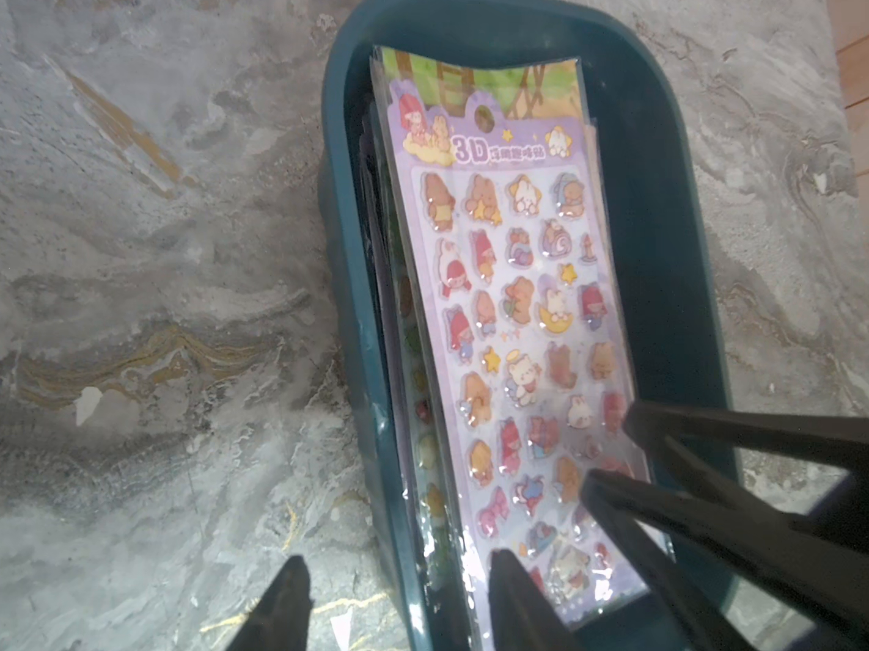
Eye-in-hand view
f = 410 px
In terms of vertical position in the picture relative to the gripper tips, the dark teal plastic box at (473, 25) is further up.
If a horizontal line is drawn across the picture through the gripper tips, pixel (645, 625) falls below it.
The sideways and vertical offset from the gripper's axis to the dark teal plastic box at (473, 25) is 0.026 metres right and 0.115 metres up.
